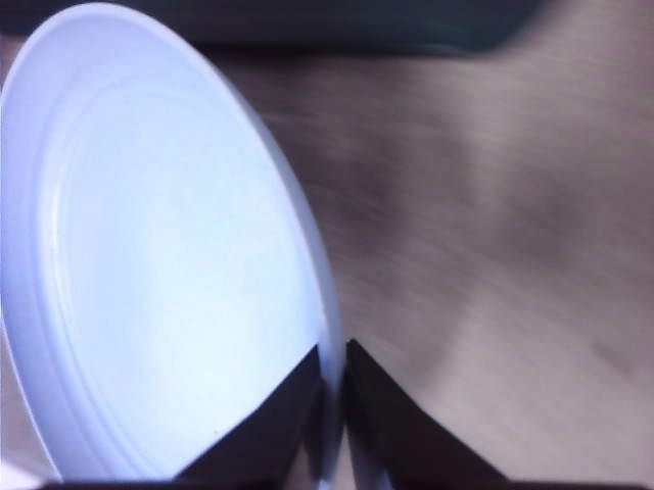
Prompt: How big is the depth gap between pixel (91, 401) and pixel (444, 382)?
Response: Roughly 0.045 metres.

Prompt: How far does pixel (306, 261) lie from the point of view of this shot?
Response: Approximately 0.097 metres.

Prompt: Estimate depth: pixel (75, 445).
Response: About 0.202 metres.

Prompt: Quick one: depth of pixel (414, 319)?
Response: Roughly 0.165 metres from the viewpoint.

